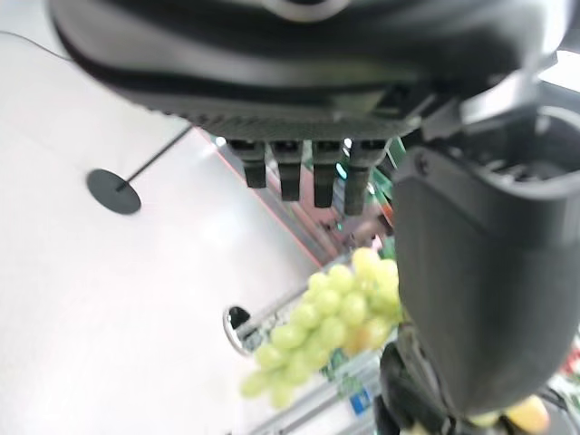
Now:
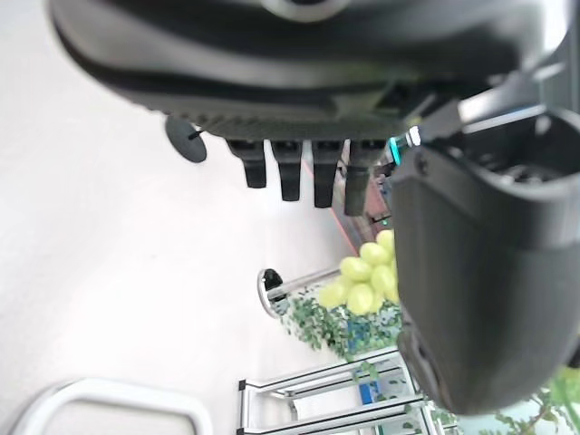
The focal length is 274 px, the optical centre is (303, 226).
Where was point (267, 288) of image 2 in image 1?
[235, 327]
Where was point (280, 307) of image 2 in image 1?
[253, 343]
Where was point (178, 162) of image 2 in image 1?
[113, 219]
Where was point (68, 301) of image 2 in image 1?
[12, 403]
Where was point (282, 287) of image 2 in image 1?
[251, 322]
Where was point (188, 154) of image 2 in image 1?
[123, 208]
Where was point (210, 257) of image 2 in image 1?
[167, 312]
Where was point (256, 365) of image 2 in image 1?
[240, 413]
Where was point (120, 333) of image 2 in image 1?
[79, 423]
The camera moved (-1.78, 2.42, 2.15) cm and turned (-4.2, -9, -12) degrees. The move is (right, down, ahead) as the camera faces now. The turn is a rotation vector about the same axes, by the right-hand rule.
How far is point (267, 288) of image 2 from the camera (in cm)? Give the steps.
Same point in image 1: (235, 327)
Lens distortion: small
Corrected for the turn = (235, 327) rotated by (4.2, 9, 12) degrees = (264, 291)
Shift in x = 264 − 267 = -3 px, too small to triangulate
Estimated depth ≈ 147.9 cm
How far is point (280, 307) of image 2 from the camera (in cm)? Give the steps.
Same point in image 1: (253, 343)
Lens distortion: small
Corrected for the turn = (253, 343) rotated by (4.2, 9, 12) degrees = (277, 310)
Shift in x = 277 − 280 = -3 px, too small to triangulate
Estimated depth ≈ 153.6 cm
